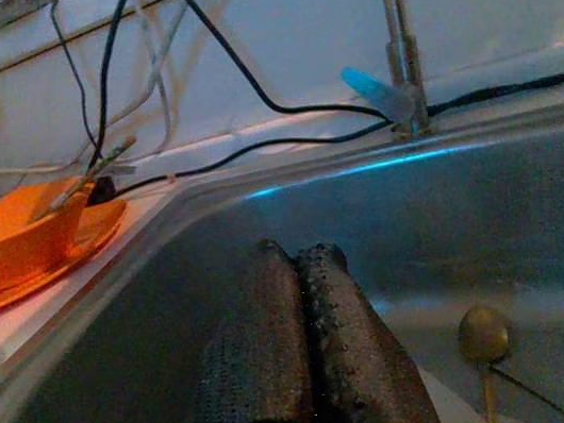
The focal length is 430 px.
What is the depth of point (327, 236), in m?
0.403
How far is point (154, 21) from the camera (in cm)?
43.1
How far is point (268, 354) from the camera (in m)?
0.060
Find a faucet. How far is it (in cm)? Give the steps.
Pixel: (401, 47)
Opposite edges: (387, 58), (417, 54)
Apparent size = sqrt((417 - 387)**2 + (58 - 54)**2) = 30 px
Actual size ~ 2.5 cm
Distance = focal length * actual size / apparent size = 430 * 2.5 / 30 = 35.8 cm
